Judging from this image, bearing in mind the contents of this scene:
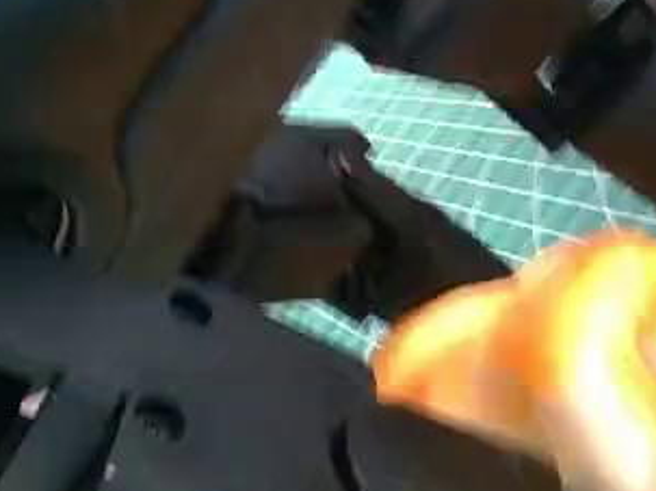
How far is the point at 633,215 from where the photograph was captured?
0.662ft

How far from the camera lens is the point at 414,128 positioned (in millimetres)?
308

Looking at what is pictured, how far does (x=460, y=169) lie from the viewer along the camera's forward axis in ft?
0.89

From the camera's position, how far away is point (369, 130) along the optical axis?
1.088ft

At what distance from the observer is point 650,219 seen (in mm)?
197
